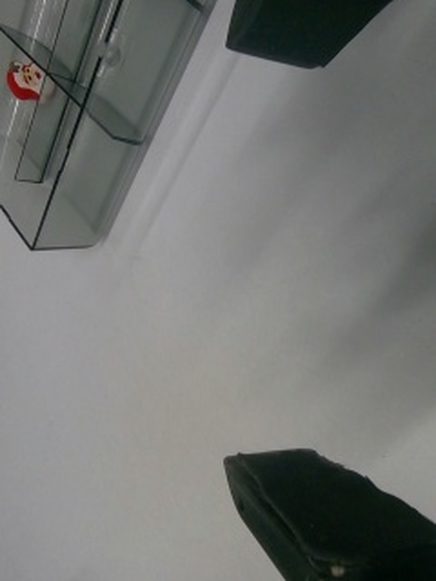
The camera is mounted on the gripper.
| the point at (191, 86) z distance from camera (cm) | 17.6 |
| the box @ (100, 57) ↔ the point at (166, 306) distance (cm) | 10.9 |
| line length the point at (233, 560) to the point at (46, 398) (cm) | 16.4 |
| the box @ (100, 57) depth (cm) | 14.3 |
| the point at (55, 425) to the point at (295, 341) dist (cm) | 19.7 |
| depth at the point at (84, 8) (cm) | 20.6 |
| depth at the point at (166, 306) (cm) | 19.9 |
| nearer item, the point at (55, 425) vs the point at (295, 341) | point at (295, 341) |
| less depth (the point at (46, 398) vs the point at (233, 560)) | point at (233, 560) |
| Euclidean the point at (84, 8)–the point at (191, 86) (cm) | 8.5 |
